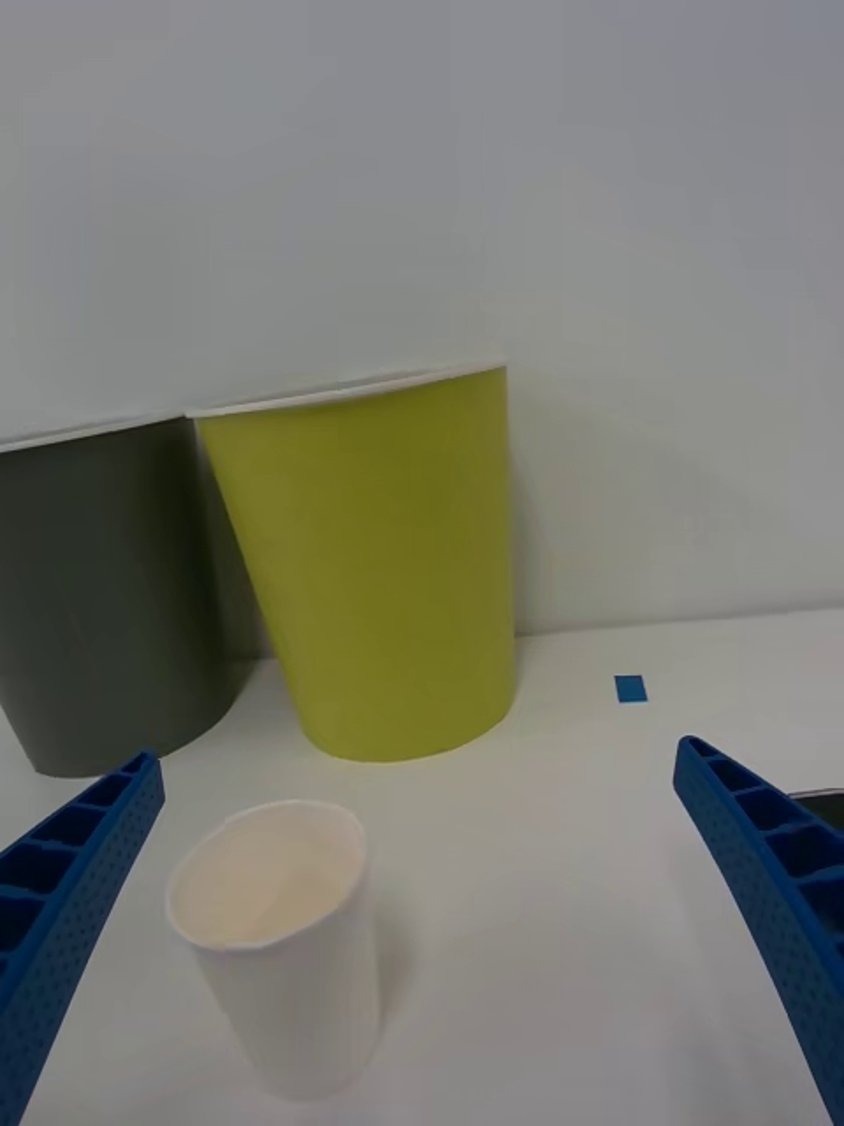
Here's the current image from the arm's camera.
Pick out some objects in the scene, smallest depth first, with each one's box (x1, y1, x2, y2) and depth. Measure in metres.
small white cup: [167, 801, 380, 1101], 0.268 m
yellow-green paper cup: [193, 368, 513, 762], 0.377 m
black object: [0, 419, 234, 776], 0.445 m
blue square sticker: [615, 676, 647, 704], 0.475 m

